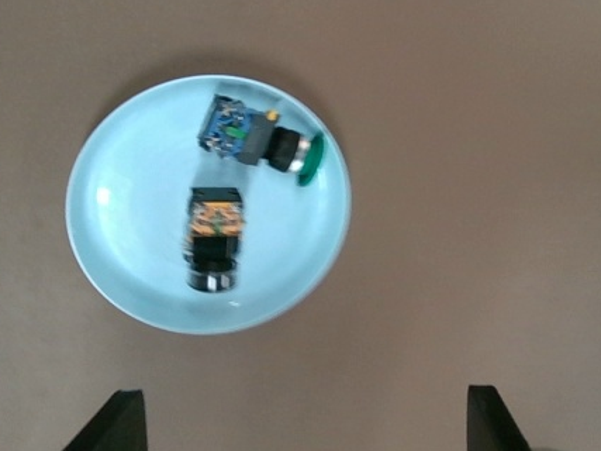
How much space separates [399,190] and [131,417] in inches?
12.06

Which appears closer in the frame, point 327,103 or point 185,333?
point 327,103

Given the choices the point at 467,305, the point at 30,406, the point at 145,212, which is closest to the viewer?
the point at 145,212

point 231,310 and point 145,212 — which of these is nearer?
point 145,212

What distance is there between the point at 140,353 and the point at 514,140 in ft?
1.10

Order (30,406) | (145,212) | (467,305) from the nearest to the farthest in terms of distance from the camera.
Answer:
(145,212), (30,406), (467,305)

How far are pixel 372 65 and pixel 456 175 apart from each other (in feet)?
0.38

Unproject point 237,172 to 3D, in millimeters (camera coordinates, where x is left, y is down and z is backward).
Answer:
(43, -37, -380)

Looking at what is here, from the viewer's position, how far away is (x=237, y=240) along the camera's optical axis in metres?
0.37

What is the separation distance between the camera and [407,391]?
50.1 cm

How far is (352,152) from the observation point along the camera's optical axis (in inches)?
15.72

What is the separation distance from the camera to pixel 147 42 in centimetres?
33.8

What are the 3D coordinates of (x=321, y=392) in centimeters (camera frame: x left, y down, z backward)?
(-1.9, 14.3, -47.7)

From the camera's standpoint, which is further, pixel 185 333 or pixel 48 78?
pixel 185 333

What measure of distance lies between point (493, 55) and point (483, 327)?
0.801 ft

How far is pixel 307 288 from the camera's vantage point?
41.6 centimetres

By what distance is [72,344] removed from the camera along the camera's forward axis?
405 mm

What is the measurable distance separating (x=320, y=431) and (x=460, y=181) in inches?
9.94

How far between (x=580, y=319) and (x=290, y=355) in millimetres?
292

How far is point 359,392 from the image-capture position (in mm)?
488

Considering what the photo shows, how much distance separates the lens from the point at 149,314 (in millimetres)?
395

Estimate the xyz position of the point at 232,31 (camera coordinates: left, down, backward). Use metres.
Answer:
(0.043, -0.124, -0.347)

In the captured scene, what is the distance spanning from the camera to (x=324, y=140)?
364 mm
